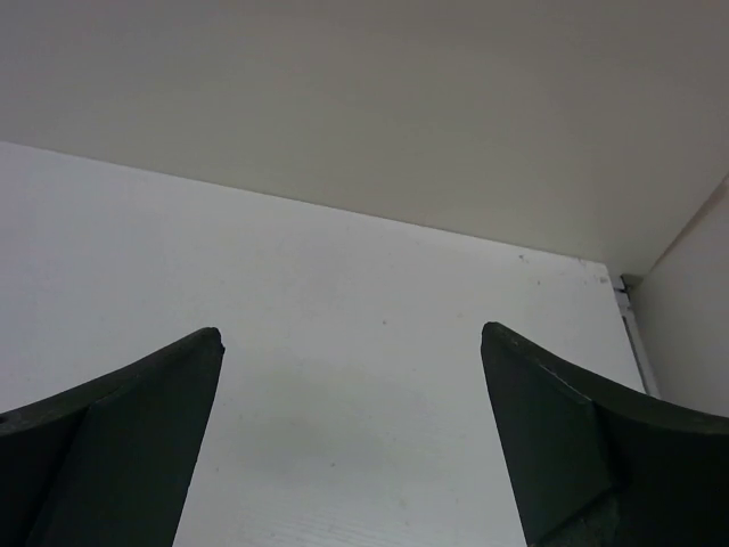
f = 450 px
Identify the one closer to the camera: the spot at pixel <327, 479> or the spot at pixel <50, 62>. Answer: spot at pixel <327, 479>
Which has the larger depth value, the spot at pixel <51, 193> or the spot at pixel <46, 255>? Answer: spot at pixel <51, 193>
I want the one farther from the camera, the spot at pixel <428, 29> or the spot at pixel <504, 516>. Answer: spot at pixel <428, 29>
